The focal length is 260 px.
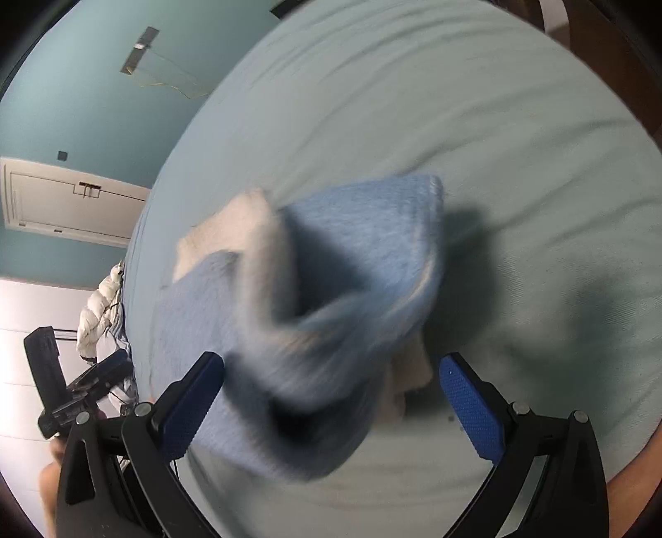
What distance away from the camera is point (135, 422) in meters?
0.05

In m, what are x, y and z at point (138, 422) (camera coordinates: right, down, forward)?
(-0.059, 0.042, 0.052)

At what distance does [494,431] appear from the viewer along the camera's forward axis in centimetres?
5.7

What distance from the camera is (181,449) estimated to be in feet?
0.19

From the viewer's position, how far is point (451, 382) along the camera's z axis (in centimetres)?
9.2

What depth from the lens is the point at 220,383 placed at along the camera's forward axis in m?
0.10

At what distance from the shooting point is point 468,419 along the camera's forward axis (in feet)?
0.24

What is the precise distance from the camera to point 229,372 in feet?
0.32

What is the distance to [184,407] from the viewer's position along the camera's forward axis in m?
0.07

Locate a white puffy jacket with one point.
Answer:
[100,310]

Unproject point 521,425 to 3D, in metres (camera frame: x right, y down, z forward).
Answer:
(0.058, 0.043, 0.052)
